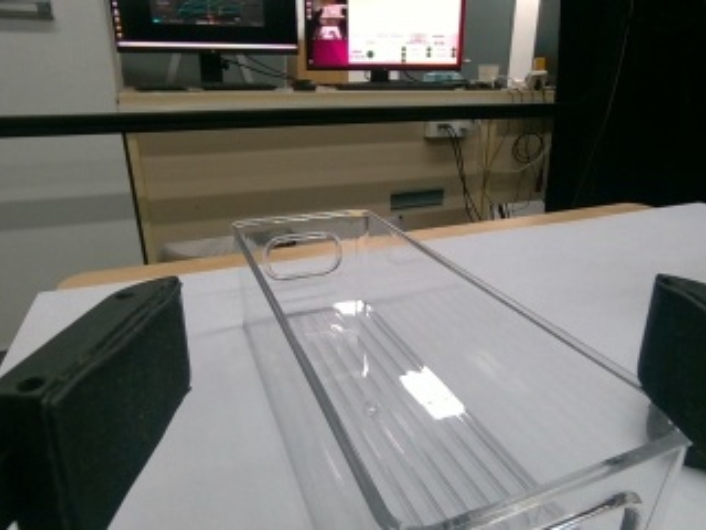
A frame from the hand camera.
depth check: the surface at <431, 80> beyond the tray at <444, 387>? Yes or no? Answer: Yes.
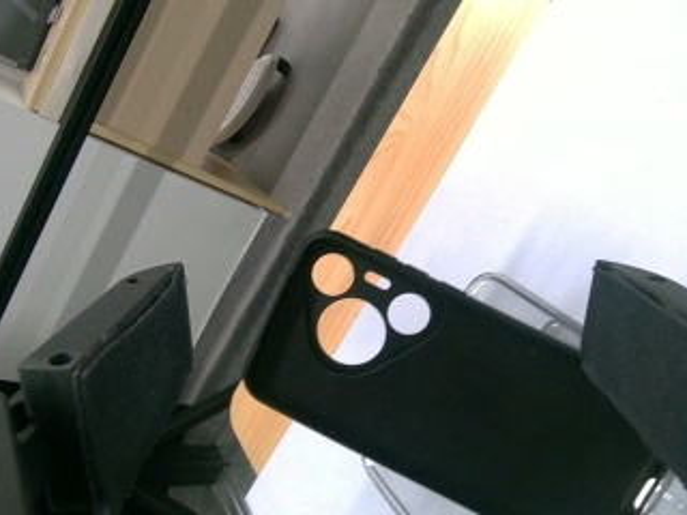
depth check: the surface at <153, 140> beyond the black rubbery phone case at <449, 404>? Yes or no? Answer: Yes.
